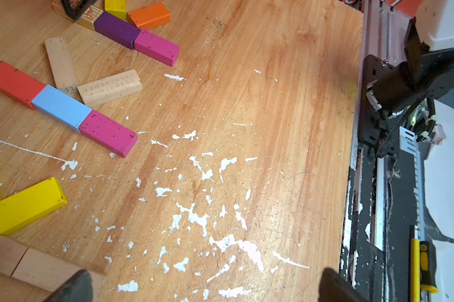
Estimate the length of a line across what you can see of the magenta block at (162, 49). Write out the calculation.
Actual span ≈ 6.4 cm
Opposite edges: (136, 37), (177, 57)
Span in the image = sqrt((177 - 136)^2 + (57 - 37)^2) = 46 px
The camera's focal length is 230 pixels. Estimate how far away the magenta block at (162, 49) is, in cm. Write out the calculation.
Distance = focal length * actual span / span in the image = 230 * 6.4 / 46 = 32.0 cm
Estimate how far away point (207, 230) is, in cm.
26.7
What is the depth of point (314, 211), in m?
0.308
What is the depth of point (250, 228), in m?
0.280
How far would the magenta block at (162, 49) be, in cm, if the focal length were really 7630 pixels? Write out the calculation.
Distance = focal length * actual span / span in the image = 7630 * 6.4 / 46 = 1061.6 cm
